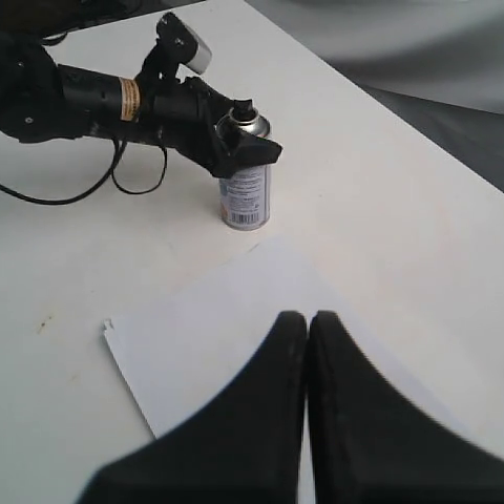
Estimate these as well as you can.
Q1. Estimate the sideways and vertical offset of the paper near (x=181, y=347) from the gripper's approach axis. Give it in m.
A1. 0.115 left; 0.209 down

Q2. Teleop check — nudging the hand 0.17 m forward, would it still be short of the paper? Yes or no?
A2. yes

